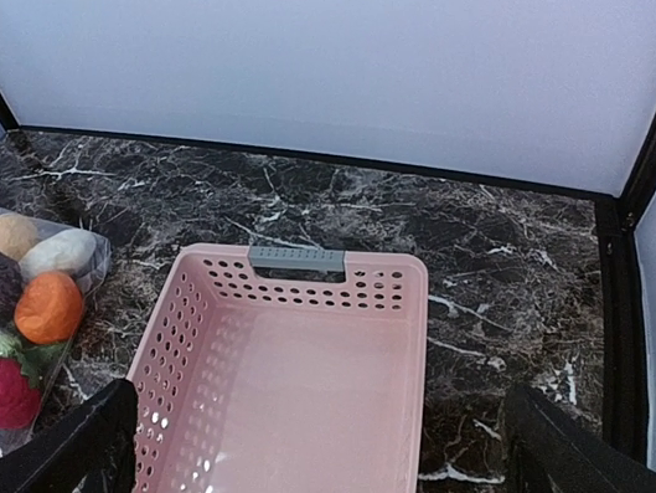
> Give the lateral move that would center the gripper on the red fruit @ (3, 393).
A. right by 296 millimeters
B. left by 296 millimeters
B
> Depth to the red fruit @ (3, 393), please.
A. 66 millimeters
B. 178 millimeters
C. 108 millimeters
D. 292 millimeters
D
